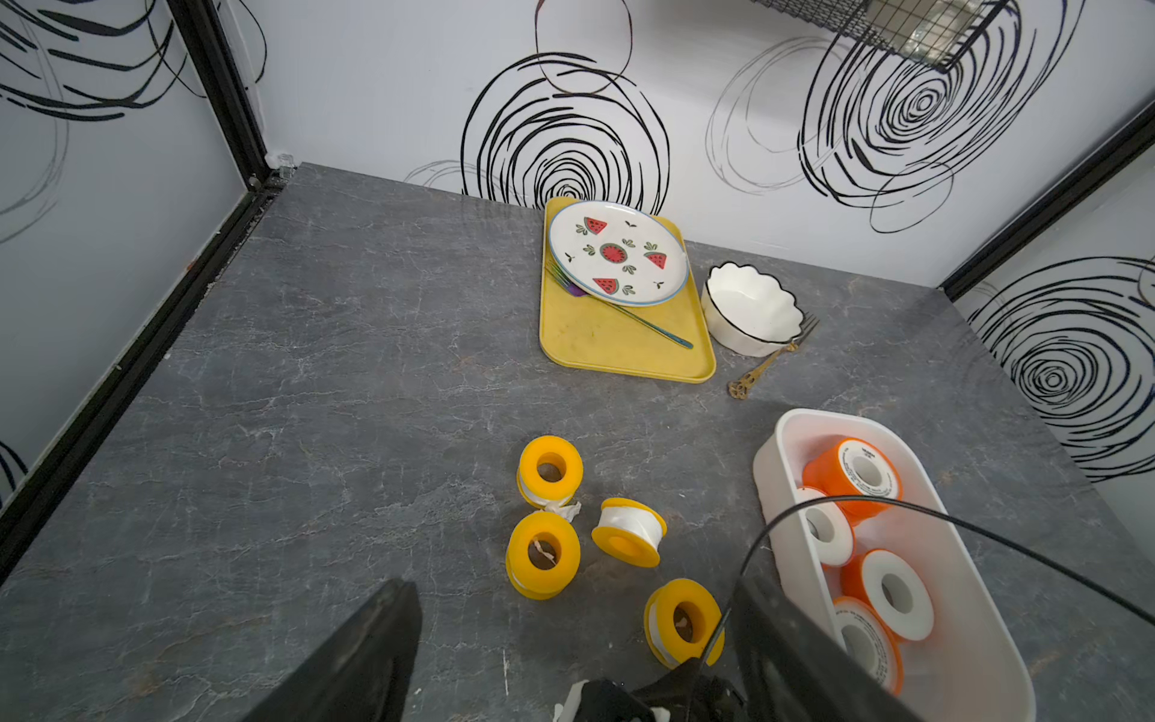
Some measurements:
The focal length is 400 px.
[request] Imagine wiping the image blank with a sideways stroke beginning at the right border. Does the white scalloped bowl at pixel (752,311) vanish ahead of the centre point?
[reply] Yes.
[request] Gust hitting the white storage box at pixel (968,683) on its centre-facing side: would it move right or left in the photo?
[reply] Right.
